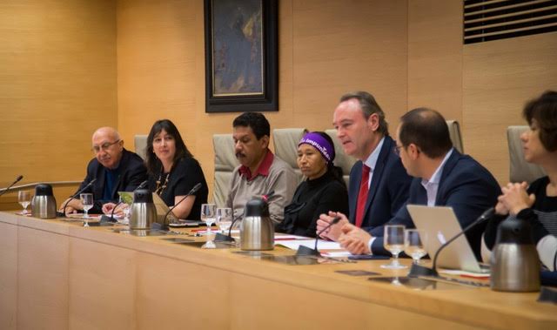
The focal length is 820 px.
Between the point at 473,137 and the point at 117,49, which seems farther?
the point at 117,49

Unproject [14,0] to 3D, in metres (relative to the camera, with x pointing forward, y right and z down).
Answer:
(7.84, -2.52, -1.57)

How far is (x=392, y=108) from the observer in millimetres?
5754

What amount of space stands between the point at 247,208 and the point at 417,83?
268 centimetres

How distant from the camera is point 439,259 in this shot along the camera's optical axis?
2.60 meters

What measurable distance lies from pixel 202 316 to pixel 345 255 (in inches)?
22.5

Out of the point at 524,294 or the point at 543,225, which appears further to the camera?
the point at 543,225

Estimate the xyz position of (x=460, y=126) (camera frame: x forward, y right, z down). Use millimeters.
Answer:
(5219, 1157, -243)

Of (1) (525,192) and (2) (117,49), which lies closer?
(1) (525,192)

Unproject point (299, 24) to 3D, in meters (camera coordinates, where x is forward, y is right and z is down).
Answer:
(6.48, 0.17, -1.10)

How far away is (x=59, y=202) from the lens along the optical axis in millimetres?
8047

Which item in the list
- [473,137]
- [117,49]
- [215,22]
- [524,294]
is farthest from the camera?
[117,49]

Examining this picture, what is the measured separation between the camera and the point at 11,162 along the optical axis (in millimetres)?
7781

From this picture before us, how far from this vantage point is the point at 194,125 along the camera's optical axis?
295 inches

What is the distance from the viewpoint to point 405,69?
5.69m

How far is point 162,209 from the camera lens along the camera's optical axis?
4273 millimetres

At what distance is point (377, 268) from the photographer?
2.64m

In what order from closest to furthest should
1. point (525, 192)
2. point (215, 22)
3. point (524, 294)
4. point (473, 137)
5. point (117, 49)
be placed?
point (524, 294)
point (525, 192)
point (473, 137)
point (215, 22)
point (117, 49)

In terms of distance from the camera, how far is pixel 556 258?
2443mm

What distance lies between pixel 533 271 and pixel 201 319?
4.33 ft

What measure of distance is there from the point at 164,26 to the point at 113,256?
4519 millimetres

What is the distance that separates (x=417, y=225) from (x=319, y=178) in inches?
80.0

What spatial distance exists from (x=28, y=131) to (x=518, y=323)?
268 inches
